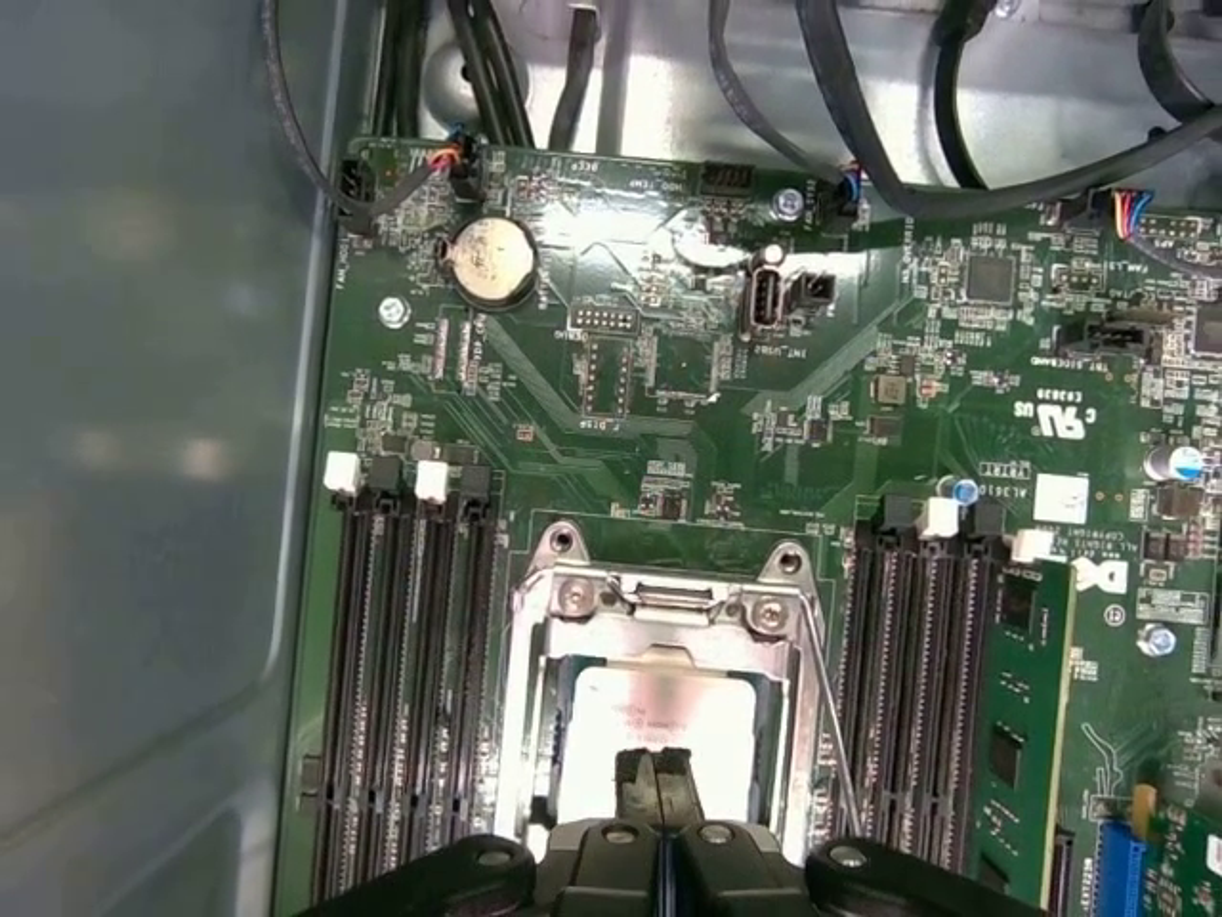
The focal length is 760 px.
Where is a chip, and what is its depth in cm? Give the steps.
Pixel: (990, 276)
Edge pixels: (967, 279), (1014, 279)
Span in pixels = 1014 - 967 = 47 px
Real span: about 1.2 cm
Depth = focal length * real span / span in pixels = 760 * 1.2 / 47 = 19.4 cm
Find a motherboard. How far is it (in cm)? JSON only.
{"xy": [684, 434], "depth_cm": 18.8}
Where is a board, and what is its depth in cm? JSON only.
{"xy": [621, 405], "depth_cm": 18.9}
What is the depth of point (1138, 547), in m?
0.188
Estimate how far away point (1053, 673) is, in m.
0.157
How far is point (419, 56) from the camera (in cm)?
20.6
